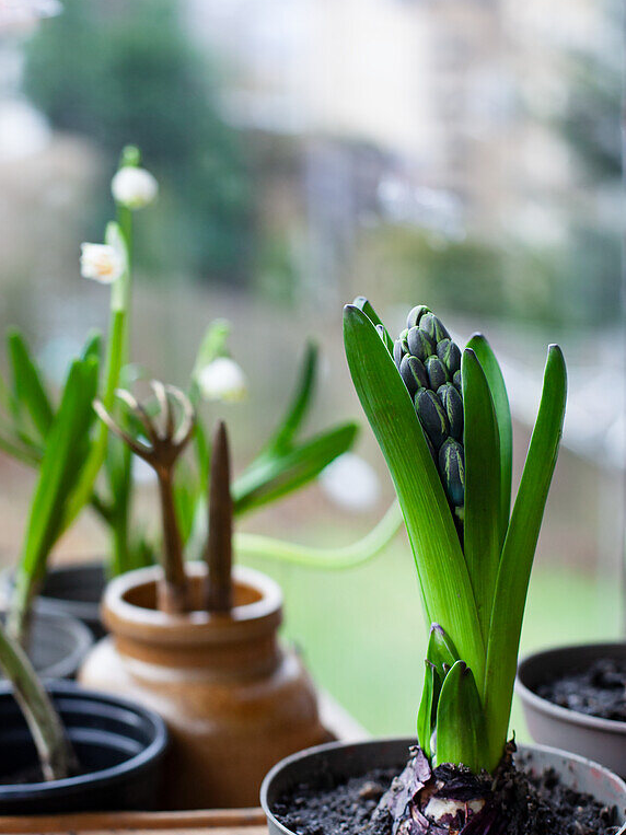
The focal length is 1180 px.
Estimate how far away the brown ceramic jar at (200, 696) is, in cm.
70.7
